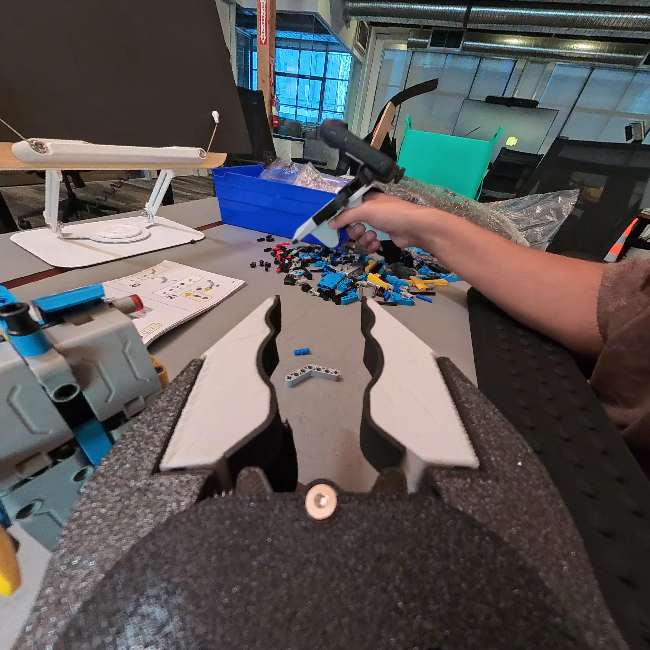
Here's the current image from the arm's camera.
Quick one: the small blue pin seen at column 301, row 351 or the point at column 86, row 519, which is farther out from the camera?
small blue pin seen at column 301, row 351
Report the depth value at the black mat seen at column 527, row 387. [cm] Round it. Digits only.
25
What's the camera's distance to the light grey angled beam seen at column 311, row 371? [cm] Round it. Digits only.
25
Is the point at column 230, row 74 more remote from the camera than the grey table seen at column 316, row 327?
Yes
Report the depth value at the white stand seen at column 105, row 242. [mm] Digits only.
417
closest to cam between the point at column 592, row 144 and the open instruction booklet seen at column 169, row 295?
open instruction booklet seen at column 169, row 295
